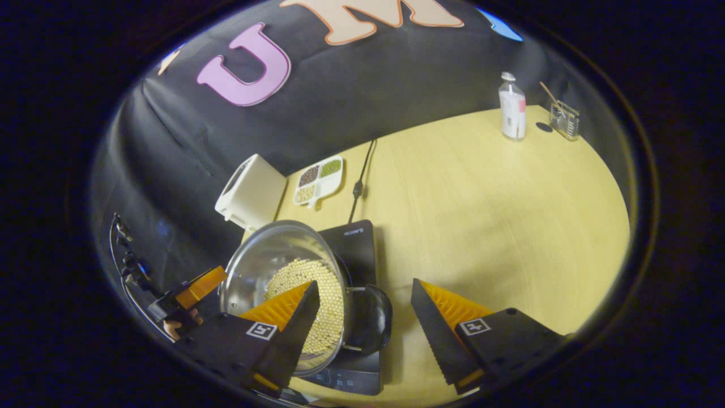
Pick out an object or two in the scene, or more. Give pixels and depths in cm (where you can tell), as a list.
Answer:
- glass holder [564, 119]
- cooktop [357, 234]: 25.8 cm
- small bottle [512, 108]
- pot [266, 255]: 26.2 cm

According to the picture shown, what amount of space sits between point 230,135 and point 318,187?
1.309 feet

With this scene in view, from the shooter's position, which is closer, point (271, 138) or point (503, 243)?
point (503, 243)

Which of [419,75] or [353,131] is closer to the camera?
[419,75]

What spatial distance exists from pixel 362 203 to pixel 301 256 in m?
0.151

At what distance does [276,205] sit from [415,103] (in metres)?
0.478

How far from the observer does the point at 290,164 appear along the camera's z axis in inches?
21.64

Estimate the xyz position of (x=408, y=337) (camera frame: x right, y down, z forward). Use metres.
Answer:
(0.054, 0.174, 0.160)

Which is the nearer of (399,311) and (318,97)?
(399,311)

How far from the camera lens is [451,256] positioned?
0.657 feet

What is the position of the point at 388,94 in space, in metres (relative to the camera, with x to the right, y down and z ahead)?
(0.061, -0.319, 0.367)

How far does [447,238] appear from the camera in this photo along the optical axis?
218 mm

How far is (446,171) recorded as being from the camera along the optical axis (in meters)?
0.288

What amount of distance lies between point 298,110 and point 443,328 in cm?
54.7

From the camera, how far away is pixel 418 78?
1.040 feet

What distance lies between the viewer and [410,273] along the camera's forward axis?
216mm

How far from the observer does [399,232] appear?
0.260 meters

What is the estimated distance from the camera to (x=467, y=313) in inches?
3.13
